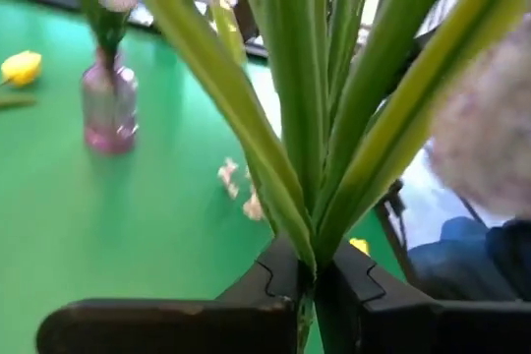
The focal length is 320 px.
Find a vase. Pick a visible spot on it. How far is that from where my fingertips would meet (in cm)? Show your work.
Where the fingertips would meet: pixel (303, 237), depth ≈ 11.0 cm
Vase: pixel (108, 89), depth ≈ 36.8 cm
Forward = object depth - fingertip depth = 36.8 - 11.0 = 25.8 cm
Right of the fingertips ≈ -20.3 cm
Down from the fingertips ≈ -12.5 cm
Distance = sqrt(forward^2 + right^2 + down^2) = sqrt(25.8^2 + (-20.3)^2 + (-12.5)^2) = 35.1 cm
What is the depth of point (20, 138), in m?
0.38
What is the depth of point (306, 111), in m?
0.07
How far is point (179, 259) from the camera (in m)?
0.35
